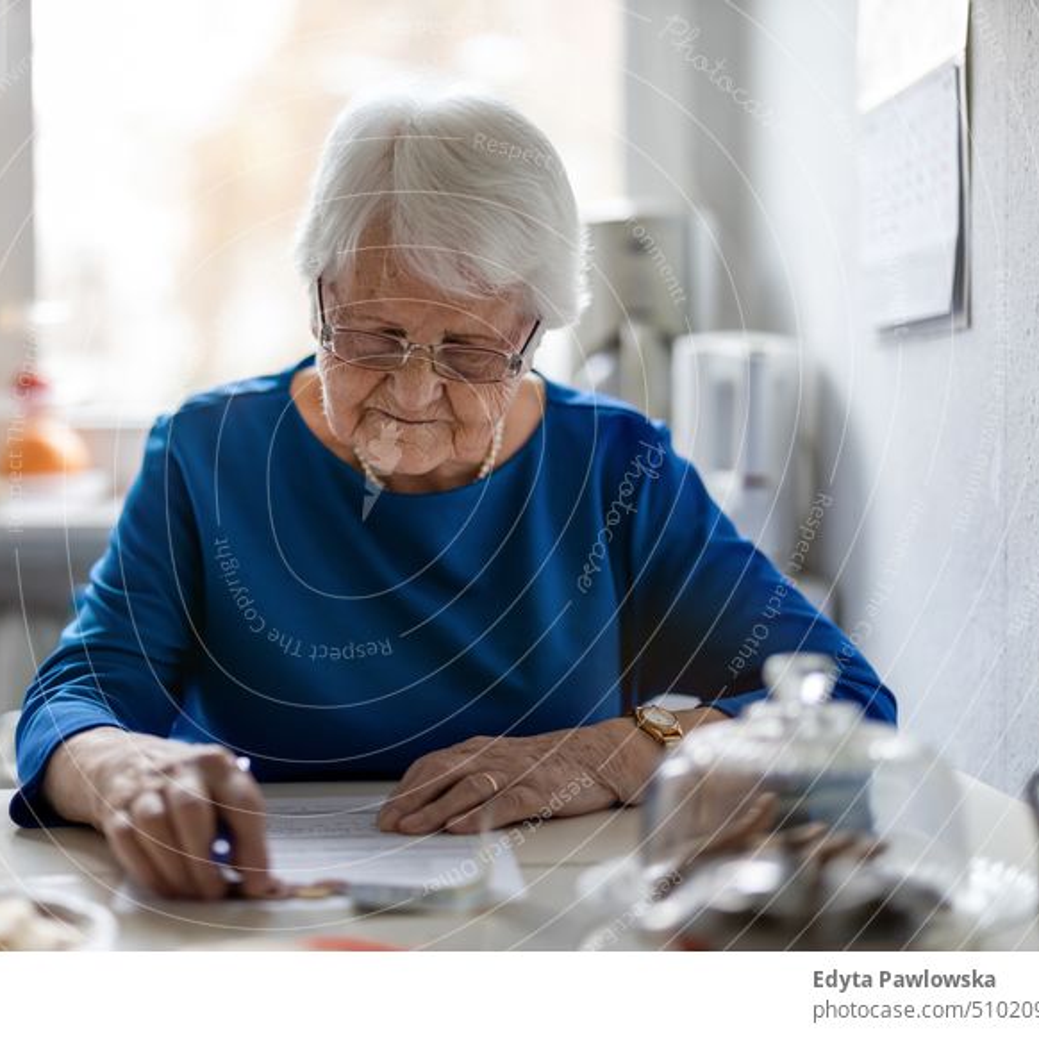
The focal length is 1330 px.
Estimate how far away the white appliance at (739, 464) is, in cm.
135.9
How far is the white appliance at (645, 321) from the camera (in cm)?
144.5
